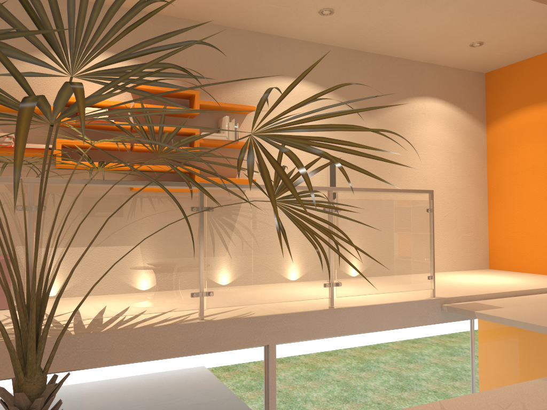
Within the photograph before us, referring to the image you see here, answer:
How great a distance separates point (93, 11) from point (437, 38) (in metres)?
4.32

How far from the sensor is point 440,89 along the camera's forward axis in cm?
596

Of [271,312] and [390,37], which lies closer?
[271,312]

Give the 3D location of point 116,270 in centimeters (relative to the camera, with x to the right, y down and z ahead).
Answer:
(-95, 39, 286)

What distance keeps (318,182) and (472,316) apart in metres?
2.14

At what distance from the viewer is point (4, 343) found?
101 inches

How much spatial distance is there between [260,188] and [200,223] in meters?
0.58

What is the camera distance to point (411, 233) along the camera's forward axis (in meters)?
3.85

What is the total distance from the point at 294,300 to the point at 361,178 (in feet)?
7.89

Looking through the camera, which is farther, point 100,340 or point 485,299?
point 485,299

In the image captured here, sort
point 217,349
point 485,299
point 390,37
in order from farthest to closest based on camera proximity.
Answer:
point 390,37, point 485,299, point 217,349

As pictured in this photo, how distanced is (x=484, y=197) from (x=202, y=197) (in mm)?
4493

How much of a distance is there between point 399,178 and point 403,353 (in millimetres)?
2423

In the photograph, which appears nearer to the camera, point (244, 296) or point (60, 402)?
point (60, 402)

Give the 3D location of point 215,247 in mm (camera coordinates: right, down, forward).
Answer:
(-386, 280, 3128)

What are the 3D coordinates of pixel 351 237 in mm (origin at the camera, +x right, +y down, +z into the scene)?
(594, 245, 3595)

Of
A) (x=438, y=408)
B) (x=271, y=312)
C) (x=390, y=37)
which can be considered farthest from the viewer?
(x=390, y=37)

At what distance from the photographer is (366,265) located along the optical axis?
364 centimetres

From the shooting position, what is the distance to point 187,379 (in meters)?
3.03

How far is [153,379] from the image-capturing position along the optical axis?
294cm

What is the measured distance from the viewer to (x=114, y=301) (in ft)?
9.34

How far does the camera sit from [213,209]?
3.13m

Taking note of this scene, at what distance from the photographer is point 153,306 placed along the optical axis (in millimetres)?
2946
